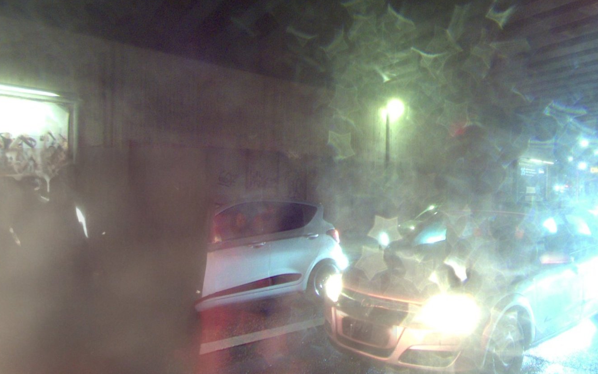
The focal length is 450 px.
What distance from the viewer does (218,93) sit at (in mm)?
12282

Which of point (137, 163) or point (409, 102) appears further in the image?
point (409, 102)

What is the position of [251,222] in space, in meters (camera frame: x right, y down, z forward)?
(-0.63, 0.46, 6.01)

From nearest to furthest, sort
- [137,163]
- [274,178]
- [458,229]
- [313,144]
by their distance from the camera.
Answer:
[458,229], [137,163], [274,178], [313,144]

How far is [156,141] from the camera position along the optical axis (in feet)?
37.0

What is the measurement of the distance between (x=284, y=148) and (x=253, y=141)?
1132mm

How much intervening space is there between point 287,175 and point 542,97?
431 inches

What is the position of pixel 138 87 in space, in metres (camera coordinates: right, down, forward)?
(-3.80, -2.26, 11.01)

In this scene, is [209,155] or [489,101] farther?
[489,101]

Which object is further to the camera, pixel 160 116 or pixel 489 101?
pixel 489 101

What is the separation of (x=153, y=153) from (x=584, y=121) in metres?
21.5

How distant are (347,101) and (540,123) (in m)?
14.1

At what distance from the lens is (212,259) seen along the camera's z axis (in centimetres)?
533

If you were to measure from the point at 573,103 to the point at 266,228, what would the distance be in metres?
17.3

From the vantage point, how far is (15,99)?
9441 millimetres

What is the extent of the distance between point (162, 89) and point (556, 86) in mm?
13192

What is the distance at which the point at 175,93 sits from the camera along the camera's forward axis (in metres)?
11.6

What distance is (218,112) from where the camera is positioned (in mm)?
12267

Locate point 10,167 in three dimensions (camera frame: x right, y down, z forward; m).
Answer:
(-5.74, -0.36, 9.41)

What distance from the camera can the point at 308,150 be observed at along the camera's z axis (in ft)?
46.6

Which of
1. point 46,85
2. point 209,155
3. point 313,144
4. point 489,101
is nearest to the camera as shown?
point 46,85

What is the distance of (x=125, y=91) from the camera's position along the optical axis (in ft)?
35.6

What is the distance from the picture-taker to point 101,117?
1052 centimetres
